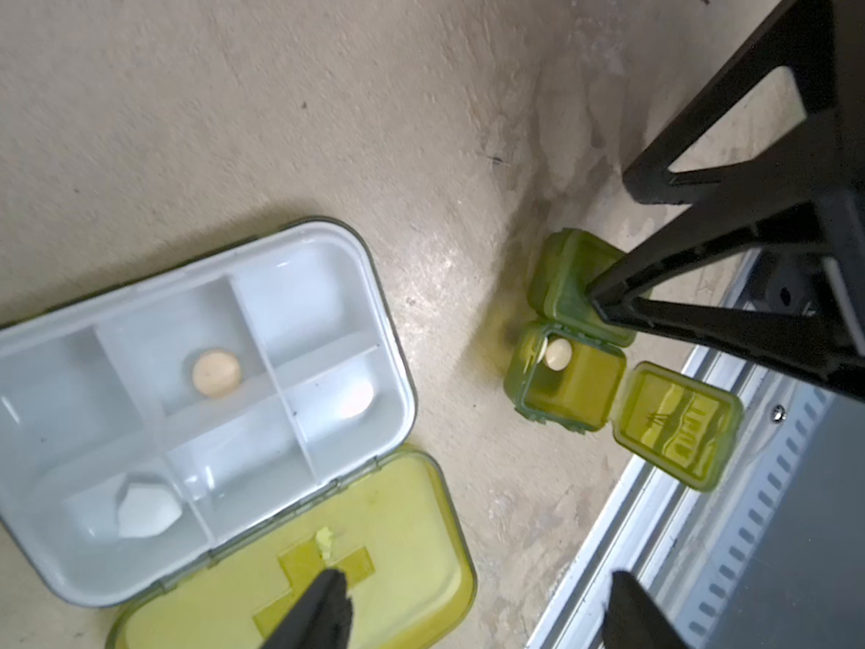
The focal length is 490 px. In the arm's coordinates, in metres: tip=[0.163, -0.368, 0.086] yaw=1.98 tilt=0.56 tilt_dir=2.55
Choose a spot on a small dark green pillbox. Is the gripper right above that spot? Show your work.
Small dark green pillbox: at (568, 340)
Going straight down, the gripper lands at: (385, 459)
Error right in the picture: about 0.061 m
Error up in the picture: about 0.030 m
Picture right, in the arm's axes = (cos(yaw), sin(yaw)) = (cos(1.98), sin(1.98)) = (-0.398, 0.917)
Picture up, in the arm's axes = (-sin(yaw), cos(yaw)) = (-0.917, -0.398)
Move = error right * picture right + error up * picture up = 0.061 * (-0.398, 0.917) + 0.030 * (-0.917, -0.398) = (-0.052, 0.044) m
Goal = tip + move = (0.163, -0.368) + (-0.052, 0.044) = (0.111, -0.324) m
Length of the move = sqrt((-0.052)^2 + 0.044^2) = 0.068 m
Lined up (within 0.02 m)? 0.068 >= 0.02, so no
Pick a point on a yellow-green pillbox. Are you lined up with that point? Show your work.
Yellow-green pillbox: at (172, 417)
Going straight down, the gripper lands at: (385, 459)
Error right in the picture: about -0.053 m
Error up in the picture: about 0.021 m
Picture right, in the arm's axes = (cos(yaw), sin(yaw)) = (cos(1.98), sin(1.98)) = (-0.398, 0.917)
Picture up, in the arm's axes = (-sin(yaw), cos(yaw)) = (-0.917, -0.398)
Move = error right * picture right + error up * picture up = -0.053 * (-0.398, 0.917) + 0.021 * (-0.917, -0.398) = (0.002, -0.057) m
Goal = tip + move = (0.163, -0.368) + (0.002, -0.057) = (0.165, -0.425) m
Length of the move = sqrt(0.002^2 + (-0.057)^2) = 0.057 m
Lined up (within 0.02 m)? 0.057 >= 0.02, so no
